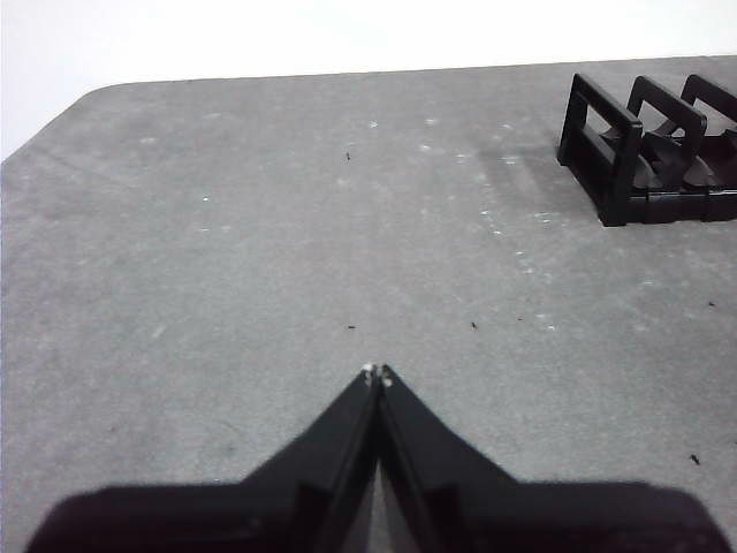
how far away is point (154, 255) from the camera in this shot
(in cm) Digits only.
37.2
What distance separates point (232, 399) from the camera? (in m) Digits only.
0.268
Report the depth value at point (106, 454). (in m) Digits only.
0.244
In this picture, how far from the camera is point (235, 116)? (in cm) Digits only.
58.7
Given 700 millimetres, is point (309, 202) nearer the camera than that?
Yep.
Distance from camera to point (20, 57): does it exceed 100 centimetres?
Nope.
